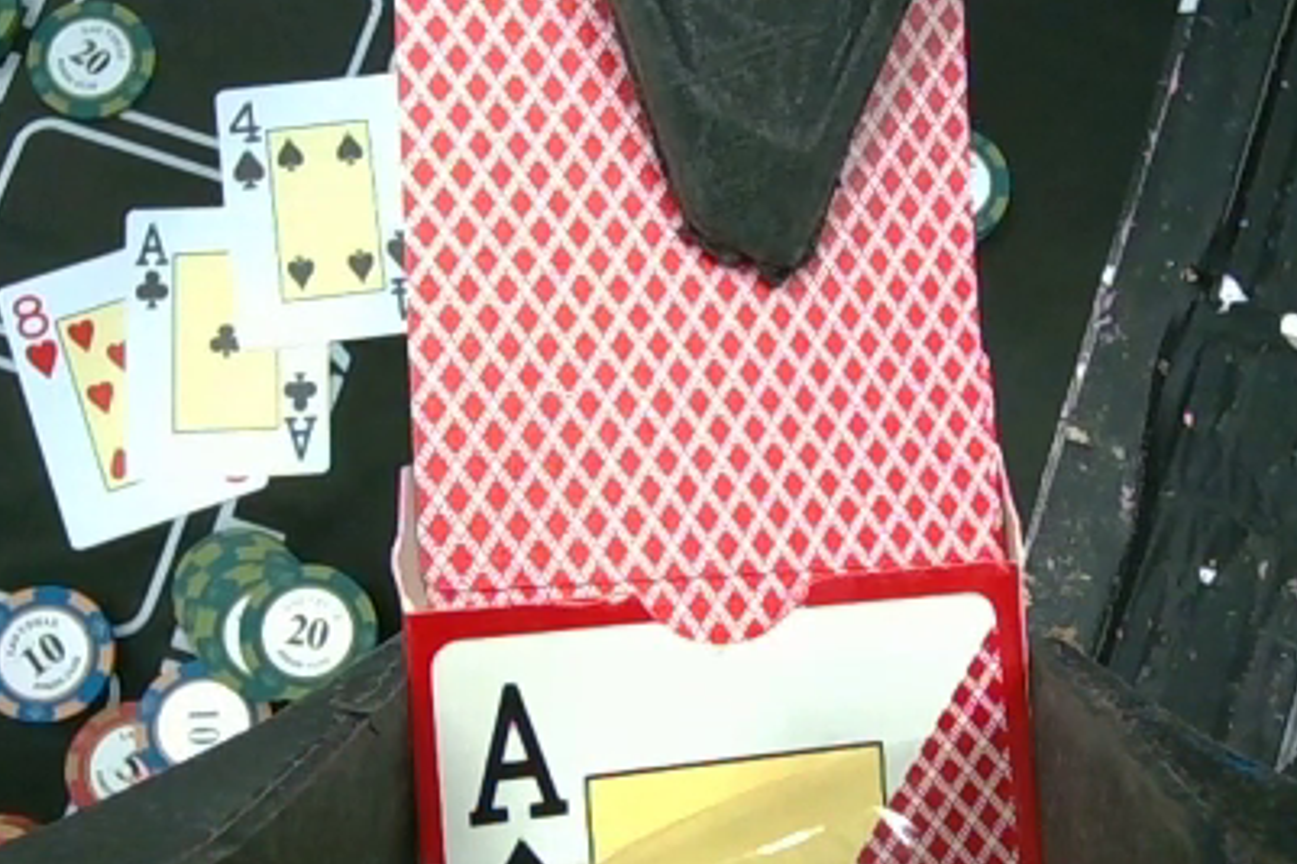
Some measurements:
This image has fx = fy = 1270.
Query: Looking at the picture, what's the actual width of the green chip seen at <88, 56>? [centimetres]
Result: Around 3.9 centimetres, I'd say.
